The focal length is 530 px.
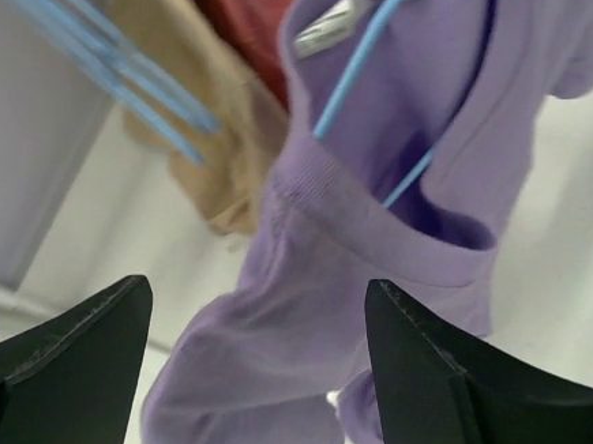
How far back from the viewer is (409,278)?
19.9 centimetres

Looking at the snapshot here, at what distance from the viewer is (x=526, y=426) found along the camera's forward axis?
2.46 inches

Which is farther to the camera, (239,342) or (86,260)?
(86,260)

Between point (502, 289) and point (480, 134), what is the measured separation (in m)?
0.321

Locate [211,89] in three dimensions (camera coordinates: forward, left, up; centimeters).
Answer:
(65.0, 10.4, 16.2)

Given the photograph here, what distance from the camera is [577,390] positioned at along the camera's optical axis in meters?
0.079

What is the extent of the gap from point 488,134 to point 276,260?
4.93 inches

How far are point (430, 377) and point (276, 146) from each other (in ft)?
1.070

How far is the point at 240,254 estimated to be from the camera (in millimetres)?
609

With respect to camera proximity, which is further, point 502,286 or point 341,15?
point 502,286

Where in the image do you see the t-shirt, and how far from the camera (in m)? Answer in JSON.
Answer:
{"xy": [293, 345], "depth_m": 0.201}

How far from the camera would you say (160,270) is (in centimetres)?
63.3

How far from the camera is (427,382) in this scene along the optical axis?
0.098 metres

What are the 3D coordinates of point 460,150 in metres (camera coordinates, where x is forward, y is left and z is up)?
(0.237, -0.072, 0.031)

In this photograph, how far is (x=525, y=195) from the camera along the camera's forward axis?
537mm

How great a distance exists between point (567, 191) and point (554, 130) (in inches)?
2.63

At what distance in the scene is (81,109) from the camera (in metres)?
0.718

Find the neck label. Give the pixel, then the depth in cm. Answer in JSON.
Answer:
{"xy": [327, 26], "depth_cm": 19.6}

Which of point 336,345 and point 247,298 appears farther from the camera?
point 336,345
